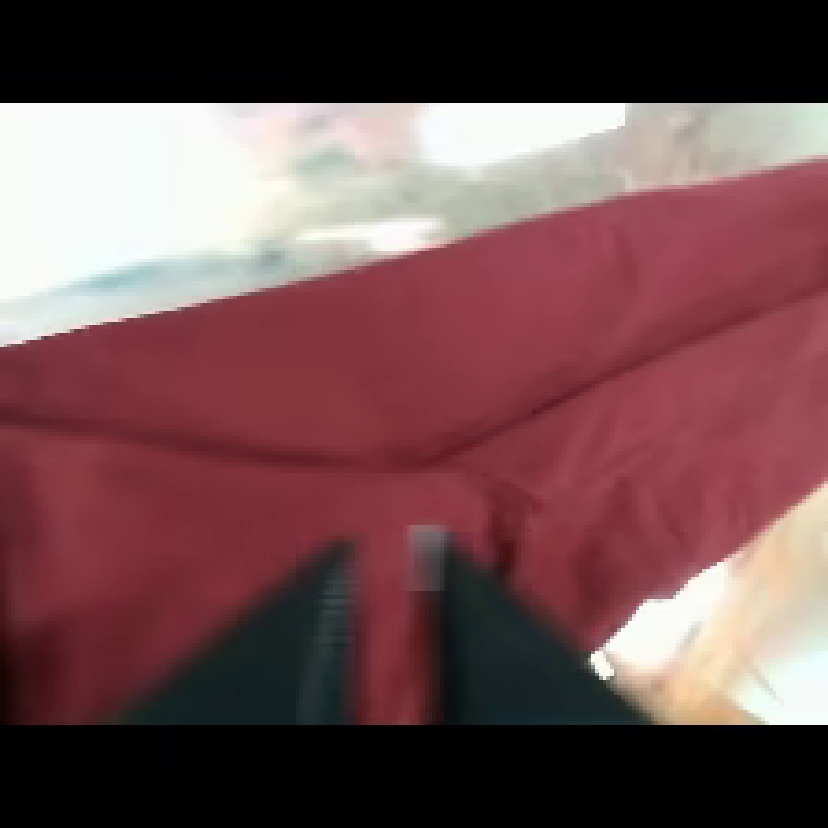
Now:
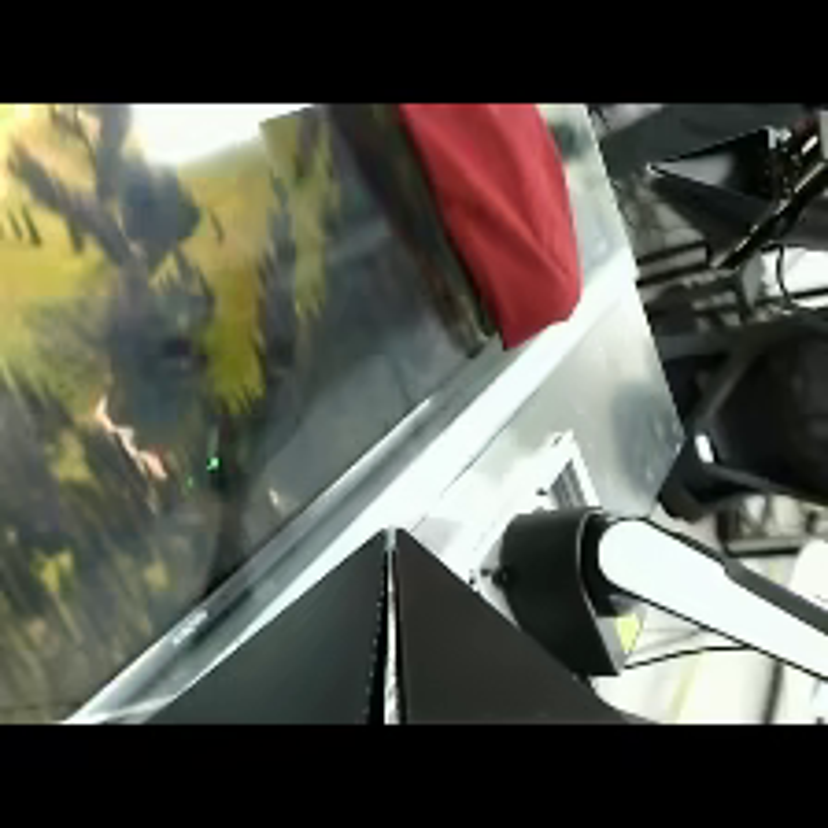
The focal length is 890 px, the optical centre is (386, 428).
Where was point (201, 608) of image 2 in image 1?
out of view
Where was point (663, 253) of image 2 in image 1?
out of view
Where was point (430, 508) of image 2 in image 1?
out of view
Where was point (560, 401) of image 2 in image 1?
out of view
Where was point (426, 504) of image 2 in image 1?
out of view
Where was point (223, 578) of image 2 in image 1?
out of view
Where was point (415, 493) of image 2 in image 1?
out of view
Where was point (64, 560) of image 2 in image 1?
out of view
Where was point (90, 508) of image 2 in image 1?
out of view
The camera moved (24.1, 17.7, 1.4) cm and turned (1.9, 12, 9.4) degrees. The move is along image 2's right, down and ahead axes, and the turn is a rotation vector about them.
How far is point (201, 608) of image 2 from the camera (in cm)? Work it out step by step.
In image 1: out of view, so can't triangulate
Depth ≈ 52.0 cm
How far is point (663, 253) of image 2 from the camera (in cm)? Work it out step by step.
In image 1: out of view, so can't triangulate
Depth ≈ 294.0 cm
